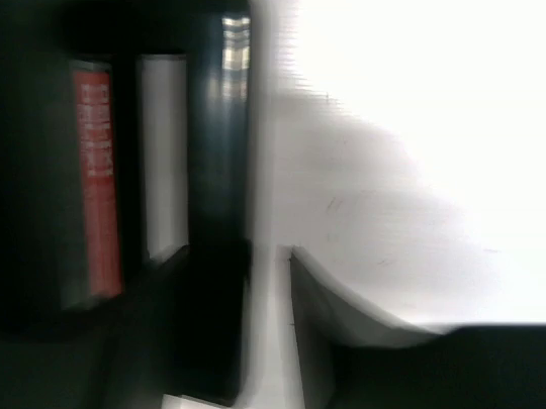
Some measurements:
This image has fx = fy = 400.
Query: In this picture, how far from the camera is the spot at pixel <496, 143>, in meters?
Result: Roughly 0.277 m
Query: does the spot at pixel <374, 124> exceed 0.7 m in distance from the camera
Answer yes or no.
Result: No
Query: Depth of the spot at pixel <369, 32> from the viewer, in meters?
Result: Roughly 0.274 m
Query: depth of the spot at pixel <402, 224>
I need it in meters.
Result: Roughly 0.302 m
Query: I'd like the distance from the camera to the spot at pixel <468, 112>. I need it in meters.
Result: Roughly 0.276 m
